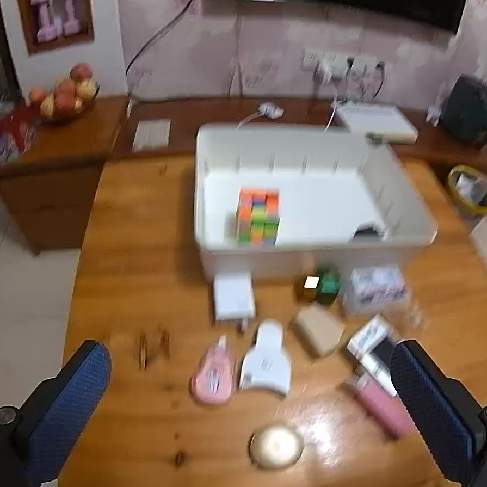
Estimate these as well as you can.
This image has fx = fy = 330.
Moving the white bin located at <338, 183> so it sits at the white curved gadget located at <266, 368>: farther from the camera, or closer to the camera?
Answer: closer
Assuming the white bin located at <338, 183> stays put, should the white curved gadget located at <266, 368> be carried down or up in the picture to reach it?
Answer: up
Right or left: which way would the white bin located at <338, 183> need to move to be horizontally centred in the frame?
Answer: left
